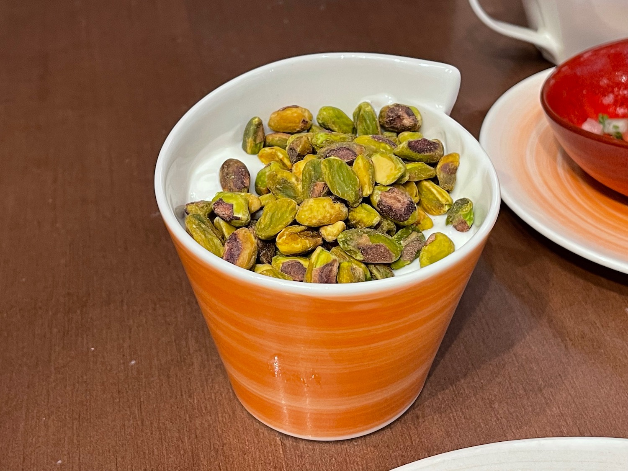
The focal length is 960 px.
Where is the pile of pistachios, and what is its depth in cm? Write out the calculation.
Location: (333, 197)
Endpoints: (185, 220), (454, 179)
Apparent size = sqrt((454 - 185)**2 + (220 - 179)**2) = 272 px
Real size ~ 7.2 cm
Depth = focal length * real size / apparent size = 960 * 7.2 / 272 = 25.4 cm
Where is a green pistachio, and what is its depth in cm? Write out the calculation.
Location: (369, 245)
Endpoints: (338, 238), (400, 253)
Apparent size = sqrt((400 - 338)**2 + (253 - 238)**2) = 64 px
Real size ~ 1.6 cm
Depth = focal length * real size / apparent size = 960 * 1.6 / 64 = 24.0 cm
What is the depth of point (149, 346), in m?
0.29
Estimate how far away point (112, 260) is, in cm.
32.3
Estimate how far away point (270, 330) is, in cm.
23.1
